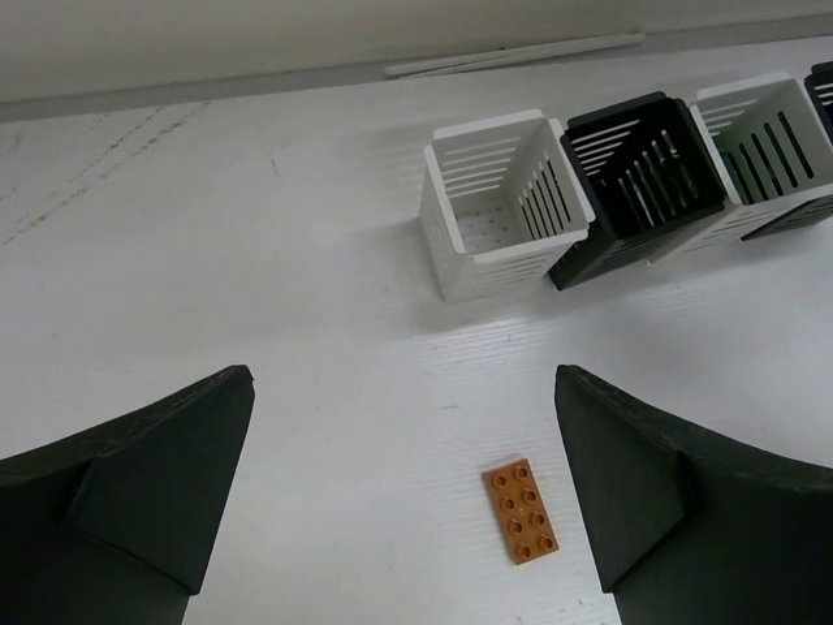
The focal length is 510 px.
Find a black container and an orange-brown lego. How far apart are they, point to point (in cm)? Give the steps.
Black container: pixel (655, 185), depth ≈ 35.5 cm
Orange-brown lego: pixel (510, 485), depth ≈ 35.2 cm
Difference across the image ≈ 23.2 cm
Depth difference = 35.5 − 35.2 = 0.3 cm
Total distance = √(difference across the image² + depth difference²) = √(23.2² + 0.3²) = 23.2 cm
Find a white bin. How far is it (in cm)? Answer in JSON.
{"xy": [504, 208], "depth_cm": 40.3}
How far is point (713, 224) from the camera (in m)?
0.32
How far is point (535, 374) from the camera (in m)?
0.38
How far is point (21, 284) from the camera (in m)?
0.37
